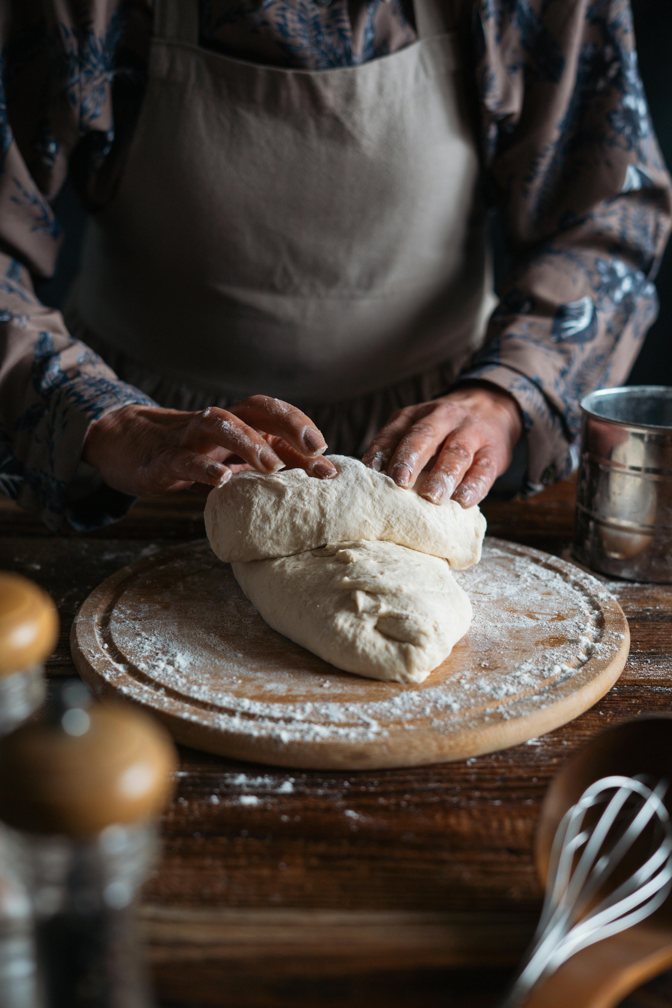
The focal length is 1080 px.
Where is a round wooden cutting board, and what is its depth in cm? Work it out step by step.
Location: (330, 708)
Opposite edges: (76, 663), (624, 663)
Size in the image = 624 - 76 = 548 px
Real size ≈ 33.8 cm
Distance = focal length · real size / size in the image = 1080 · 33.8 / 548 = 66.6 cm
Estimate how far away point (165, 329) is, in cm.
100.7
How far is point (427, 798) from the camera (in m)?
0.577
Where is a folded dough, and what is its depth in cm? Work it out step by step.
Location: (335, 515)
Opposite edges: (206, 509), (484, 523)
Size in the image = √((484 - 206)² + (523 - 509)²) = 278 px
Real size ≈ 19.3 cm
Distance = focal length · real size / size in the image = 1080 · 19.3 / 278 = 75.0 cm
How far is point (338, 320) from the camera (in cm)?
99.0
